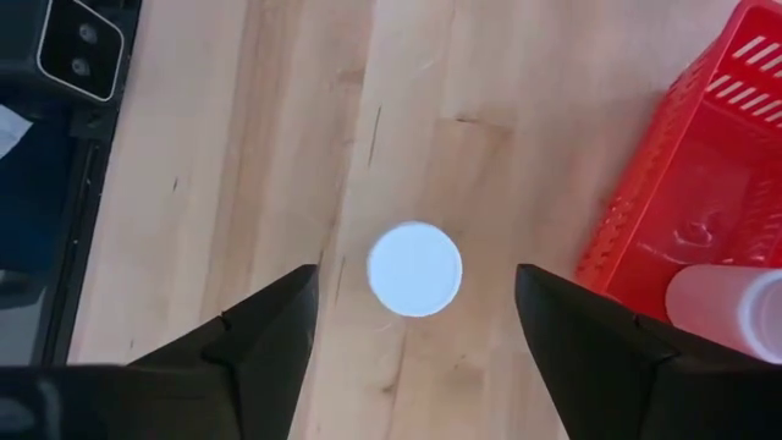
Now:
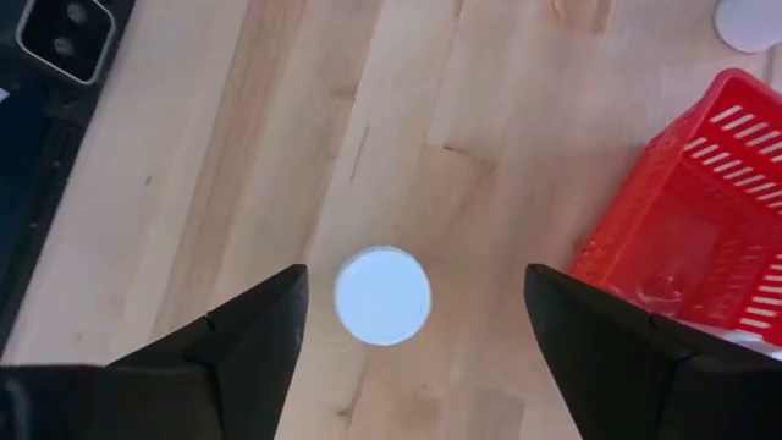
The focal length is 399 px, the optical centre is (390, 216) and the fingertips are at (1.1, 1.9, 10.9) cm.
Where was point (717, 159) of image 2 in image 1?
[744, 96]
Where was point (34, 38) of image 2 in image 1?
[52, 62]
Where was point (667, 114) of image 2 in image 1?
[686, 56]
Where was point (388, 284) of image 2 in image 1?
[418, 256]
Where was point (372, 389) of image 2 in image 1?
[413, 363]
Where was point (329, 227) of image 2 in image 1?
[353, 211]
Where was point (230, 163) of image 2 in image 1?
[250, 160]
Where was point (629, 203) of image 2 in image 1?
[652, 153]
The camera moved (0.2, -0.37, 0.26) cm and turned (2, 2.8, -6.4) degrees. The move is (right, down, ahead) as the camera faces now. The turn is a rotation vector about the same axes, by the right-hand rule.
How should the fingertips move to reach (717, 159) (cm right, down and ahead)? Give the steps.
In image 1: (744, 96)
Lens distortion: small
With the camera's turn undone = (744, 96) rotated by (-2, -2.8, 6.4) degrees = (718, 153)
Disparity in y = 153 - 159 = -6 px, too small to triangulate
Depth ≈ 21.5 cm
Right of the camera ≈ 17.9 cm
Down from the camera ≈ -3.1 cm
From the fingertips = (right, down, depth) - fingertips = (17.9, -3.1, 21.5) - (1.1, 1.9, 10.9) = (16.8, -5.0, 10.6) cm
Between the fingers? no
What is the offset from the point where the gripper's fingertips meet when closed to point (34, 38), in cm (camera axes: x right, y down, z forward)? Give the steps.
In image 1: (52, 62)
Lens distortion: small
With the camera's turn undone = (52, 62) rotated by (-2, -2.8, 6.4) degrees = (42, 33)
Disparity in x = 42 - 34 = 8 px, too small to triangulate
Depth ≈ 18.2 cm
Right of the camera ≈ -16.4 cm
Down from the camera ≈ -8.2 cm
From the fingertips = (right, down, depth) - fingertips = (-16.4, -8.2, 18.2) - (1.1, 1.9, 10.9) = (-17.5, -10.1, 7.3) cm
Between the fingers? no
